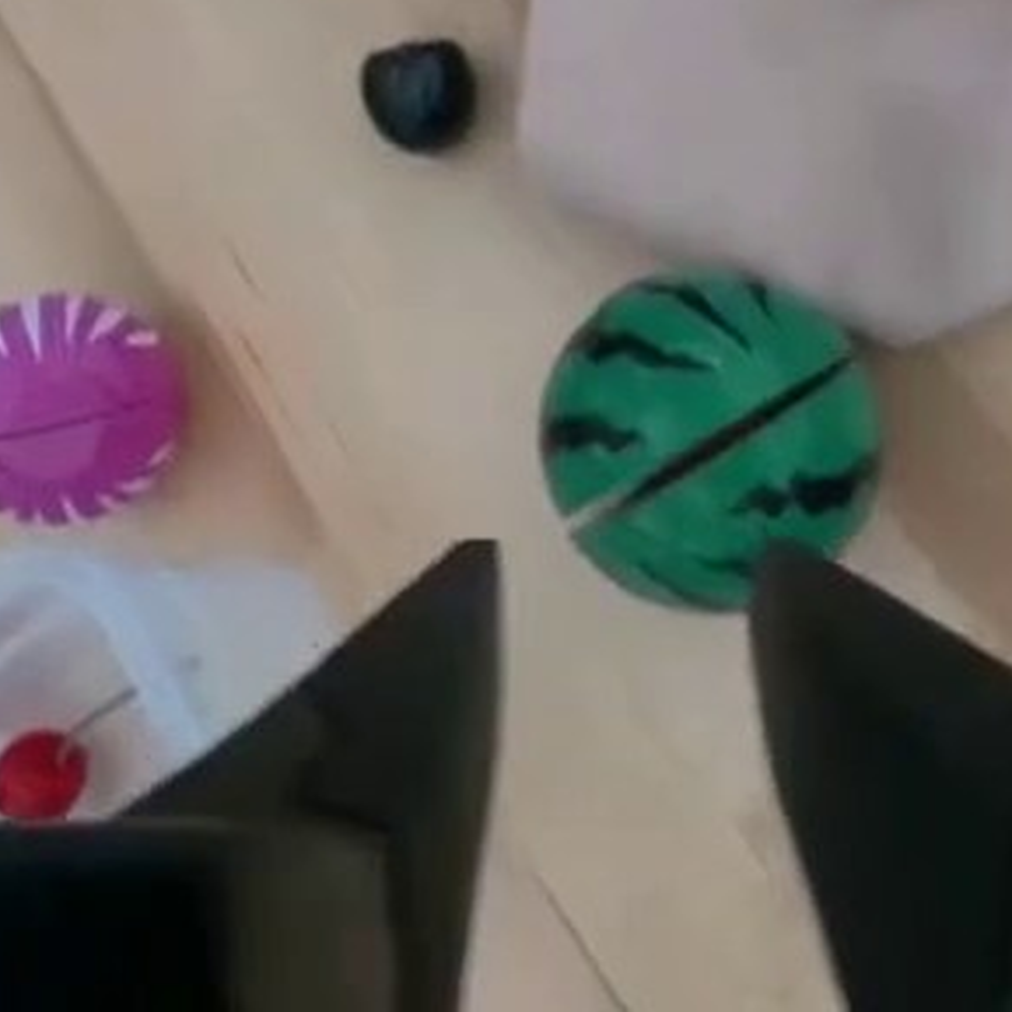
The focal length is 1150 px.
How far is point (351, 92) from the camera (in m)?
0.27
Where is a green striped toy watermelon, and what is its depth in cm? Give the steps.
Pixel: (709, 411)
Endpoints: (560, 509), (851, 363)
Span in pixels = √((851 − 560)² + (509 − 363)²) = 326 px
Actual span ≈ 5.7 cm
Distance from the camera = focal length × actual span / span in pixels = 1150 × 5.7 / 326 = 20.1 cm
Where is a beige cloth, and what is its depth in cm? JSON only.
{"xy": [943, 12], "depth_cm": 19.9}
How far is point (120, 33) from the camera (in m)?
0.30
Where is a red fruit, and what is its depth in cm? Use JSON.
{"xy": [40, 768], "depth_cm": 29.2}
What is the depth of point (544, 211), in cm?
25.8
